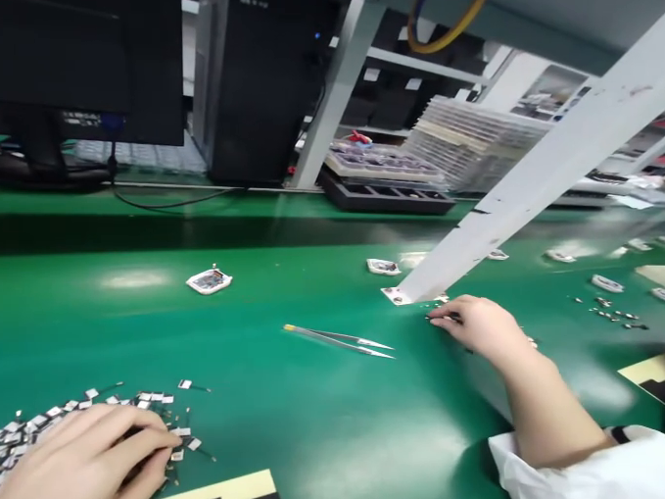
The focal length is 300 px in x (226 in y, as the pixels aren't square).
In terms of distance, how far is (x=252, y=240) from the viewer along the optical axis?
80.2 centimetres

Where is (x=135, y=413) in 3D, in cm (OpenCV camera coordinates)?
(-12.7, 14.1, 15.8)

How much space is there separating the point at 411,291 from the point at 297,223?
16.06 inches

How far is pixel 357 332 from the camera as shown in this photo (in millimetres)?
344

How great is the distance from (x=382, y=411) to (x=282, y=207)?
588mm

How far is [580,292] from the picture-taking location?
2.040ft

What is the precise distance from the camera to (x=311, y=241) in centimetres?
79.1

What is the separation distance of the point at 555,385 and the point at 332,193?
56.7 cm

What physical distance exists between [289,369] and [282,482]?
11.2cm

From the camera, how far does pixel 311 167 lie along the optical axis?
0.68 metres

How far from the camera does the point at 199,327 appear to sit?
0.944 feet

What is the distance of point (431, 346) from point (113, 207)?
56.8 cm

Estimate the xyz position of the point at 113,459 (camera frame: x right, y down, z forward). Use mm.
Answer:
(-115, 147, 120)

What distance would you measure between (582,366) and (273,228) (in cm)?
63.5

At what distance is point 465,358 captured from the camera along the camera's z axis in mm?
366

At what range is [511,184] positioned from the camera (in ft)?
1.13

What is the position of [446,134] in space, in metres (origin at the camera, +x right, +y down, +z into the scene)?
(0.291, -0.398, 0.987)

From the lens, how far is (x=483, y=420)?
29.8 centimetres
